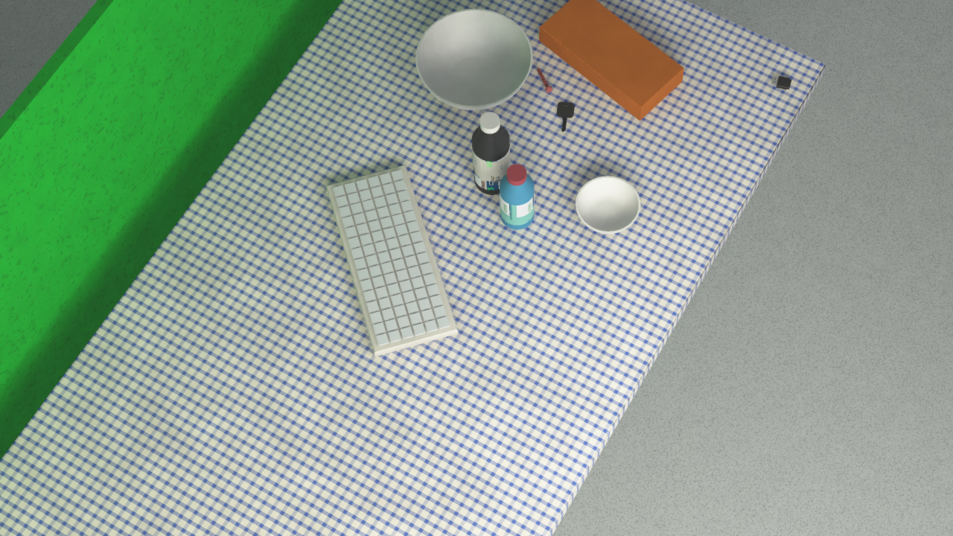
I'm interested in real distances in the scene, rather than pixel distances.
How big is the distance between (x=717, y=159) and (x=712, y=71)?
164 millimetres

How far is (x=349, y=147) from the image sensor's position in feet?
8.957

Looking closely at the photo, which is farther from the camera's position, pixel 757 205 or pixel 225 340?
pixel 757 205

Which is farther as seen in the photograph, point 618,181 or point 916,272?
point 916,272

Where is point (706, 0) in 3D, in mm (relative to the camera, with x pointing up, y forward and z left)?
(566, 3612, -487)

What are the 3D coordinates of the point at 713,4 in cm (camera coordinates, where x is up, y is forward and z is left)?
(55.6, 360.6, -50.1)

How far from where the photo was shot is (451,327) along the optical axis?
256.9cm

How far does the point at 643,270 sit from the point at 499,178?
0.263 m

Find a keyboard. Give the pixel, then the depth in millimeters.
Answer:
(391, 260), 2622 millimeters

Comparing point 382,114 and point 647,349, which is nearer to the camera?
point 647,349

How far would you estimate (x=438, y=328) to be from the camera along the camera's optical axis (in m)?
2.569

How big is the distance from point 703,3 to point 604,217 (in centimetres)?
110.4

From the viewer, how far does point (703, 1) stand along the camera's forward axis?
3.610 metres

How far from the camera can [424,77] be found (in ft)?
8.981

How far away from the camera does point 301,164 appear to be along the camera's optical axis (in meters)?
2.719

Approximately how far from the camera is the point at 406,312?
2.583 metres

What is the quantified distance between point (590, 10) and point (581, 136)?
0.218 m

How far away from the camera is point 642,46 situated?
9.020 feet
